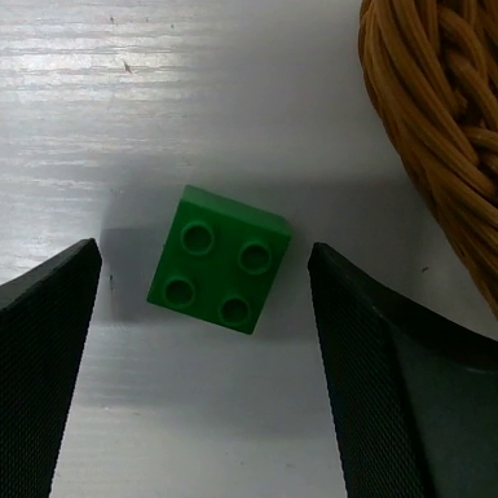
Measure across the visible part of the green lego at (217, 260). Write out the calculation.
True size ≈ 3.0 cm
Opposite edges: (165, 242), (273, 279)
Size in pixels = √((273 - 165)² + (279 - 242)²) = 114 px
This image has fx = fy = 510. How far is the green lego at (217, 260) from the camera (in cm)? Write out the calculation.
Distance = focal length × true size / size in pixels = 510 × 3.0 / 114 = 13.4 cm
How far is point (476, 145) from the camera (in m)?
0.087
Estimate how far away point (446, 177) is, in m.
0.087
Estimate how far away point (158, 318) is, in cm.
15.8
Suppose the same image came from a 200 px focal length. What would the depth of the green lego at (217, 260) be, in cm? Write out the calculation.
Distance = focal length × true size / size in pixels = 200 × 3.0 / 114 = 5.3 cm
